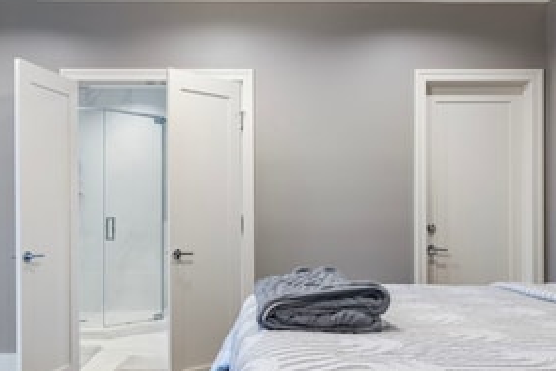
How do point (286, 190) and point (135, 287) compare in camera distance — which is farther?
point (135, 287)

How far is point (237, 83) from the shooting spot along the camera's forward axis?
3.73m

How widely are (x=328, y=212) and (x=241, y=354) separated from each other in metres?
2.32

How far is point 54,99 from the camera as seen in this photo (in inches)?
136

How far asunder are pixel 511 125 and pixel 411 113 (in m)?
0.77

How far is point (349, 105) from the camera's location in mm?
3820

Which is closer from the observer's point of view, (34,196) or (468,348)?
(468,348)

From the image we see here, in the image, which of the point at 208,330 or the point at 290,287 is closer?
the point at 290,287

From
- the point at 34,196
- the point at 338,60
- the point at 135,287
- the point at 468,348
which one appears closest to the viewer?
the point at 468,348

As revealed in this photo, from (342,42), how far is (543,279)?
2.15 m

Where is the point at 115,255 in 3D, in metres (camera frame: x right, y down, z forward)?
(-1.74, 0.75, 5.52)

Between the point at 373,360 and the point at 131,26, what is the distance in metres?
3.17

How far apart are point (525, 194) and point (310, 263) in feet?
5.22

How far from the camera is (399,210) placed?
3.79 m

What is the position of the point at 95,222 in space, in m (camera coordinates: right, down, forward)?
(-1.92, 0.39, 5.46)

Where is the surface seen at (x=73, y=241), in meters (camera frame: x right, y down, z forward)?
(-1.42, 0.40, 3.60)

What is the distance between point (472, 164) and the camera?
13.0ft

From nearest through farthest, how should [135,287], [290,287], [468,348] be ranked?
[468,348], [290,287], [135,287]

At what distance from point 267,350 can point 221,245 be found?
227 cm

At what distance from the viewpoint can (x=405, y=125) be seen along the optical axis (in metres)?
3.83

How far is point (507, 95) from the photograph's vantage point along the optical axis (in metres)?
4.00

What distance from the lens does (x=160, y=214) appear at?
18.4 ft

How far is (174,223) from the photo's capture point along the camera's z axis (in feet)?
11.0
